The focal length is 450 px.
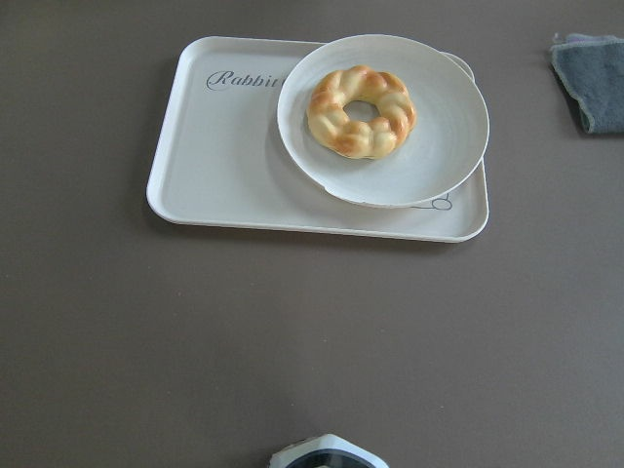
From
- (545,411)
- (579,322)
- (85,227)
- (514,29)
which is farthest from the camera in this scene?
(514,29)

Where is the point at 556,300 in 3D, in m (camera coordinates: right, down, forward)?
(0.206, 0.054, 0.382)

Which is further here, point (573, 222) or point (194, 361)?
point (573, 222)

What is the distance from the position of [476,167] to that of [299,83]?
0.620 ft

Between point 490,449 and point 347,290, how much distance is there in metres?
0.16

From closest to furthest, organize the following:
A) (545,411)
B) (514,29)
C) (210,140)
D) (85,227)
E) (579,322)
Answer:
(545,411), (579,322), (85,227), (210,140), (514,29)

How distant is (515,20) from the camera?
52.3 centimetres

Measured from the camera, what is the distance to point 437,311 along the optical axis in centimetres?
37.6

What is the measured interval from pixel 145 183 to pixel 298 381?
0.23 metres

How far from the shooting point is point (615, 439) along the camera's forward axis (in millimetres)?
338

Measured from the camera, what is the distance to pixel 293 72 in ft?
1.46

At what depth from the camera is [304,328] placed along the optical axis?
1.205ft

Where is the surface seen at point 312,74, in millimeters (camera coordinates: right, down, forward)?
(0, -164, 458)

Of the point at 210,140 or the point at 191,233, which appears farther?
the point at 210,140

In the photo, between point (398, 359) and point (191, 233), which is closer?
point (398, 359)

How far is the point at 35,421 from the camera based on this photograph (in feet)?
1.09

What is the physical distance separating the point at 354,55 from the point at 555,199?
0.801ft

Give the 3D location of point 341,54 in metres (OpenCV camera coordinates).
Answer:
(0.030, -0.188, 0.468)

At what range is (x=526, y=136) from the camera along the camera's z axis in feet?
1.49

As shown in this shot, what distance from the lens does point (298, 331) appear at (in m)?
0.37

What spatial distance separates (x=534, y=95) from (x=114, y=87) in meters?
0.44

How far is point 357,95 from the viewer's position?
0.45 metres

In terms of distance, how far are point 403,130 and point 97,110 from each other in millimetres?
301
